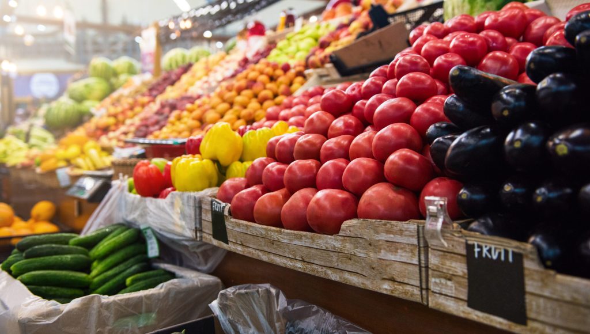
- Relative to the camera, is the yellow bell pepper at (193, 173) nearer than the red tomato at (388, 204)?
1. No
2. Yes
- 1. No
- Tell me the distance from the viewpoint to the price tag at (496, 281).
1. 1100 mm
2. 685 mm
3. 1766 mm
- 2. 685 mm
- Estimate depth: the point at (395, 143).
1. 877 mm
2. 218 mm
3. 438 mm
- 1. 877 mm
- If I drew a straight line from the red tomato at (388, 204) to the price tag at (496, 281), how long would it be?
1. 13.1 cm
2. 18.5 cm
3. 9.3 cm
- 2. 18.5 cm
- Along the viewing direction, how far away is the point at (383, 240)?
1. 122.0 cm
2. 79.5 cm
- 2. 79.5 cm
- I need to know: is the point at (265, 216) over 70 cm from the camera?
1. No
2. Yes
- 2. Yes
